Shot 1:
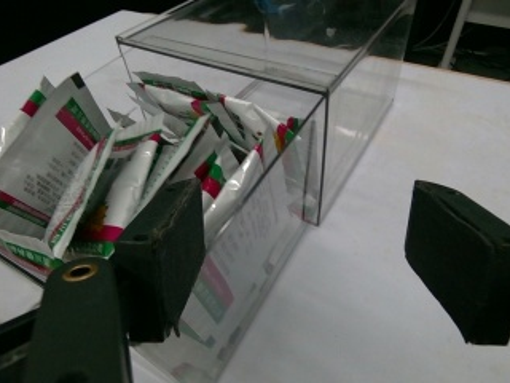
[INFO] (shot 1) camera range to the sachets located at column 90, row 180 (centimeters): 15
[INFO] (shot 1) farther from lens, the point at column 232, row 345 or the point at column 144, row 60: point at column 144, row 60
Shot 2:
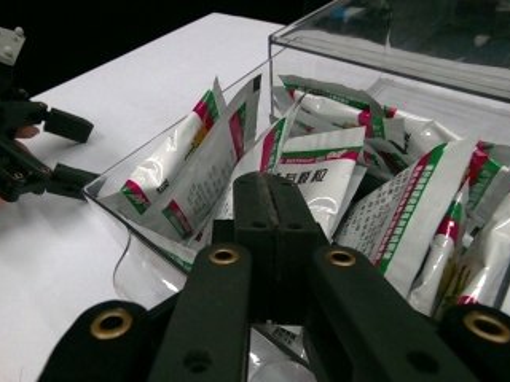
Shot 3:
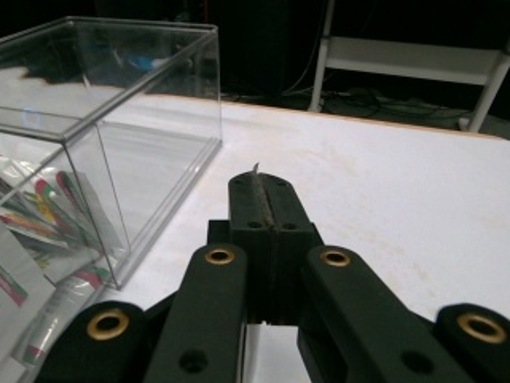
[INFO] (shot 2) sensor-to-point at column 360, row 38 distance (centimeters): 30
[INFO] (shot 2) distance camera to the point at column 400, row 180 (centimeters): 12
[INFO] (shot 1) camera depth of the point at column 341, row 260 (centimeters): 23
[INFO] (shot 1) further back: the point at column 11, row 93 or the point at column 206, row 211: point at column 11, row 93
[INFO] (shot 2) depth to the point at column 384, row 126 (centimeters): 18
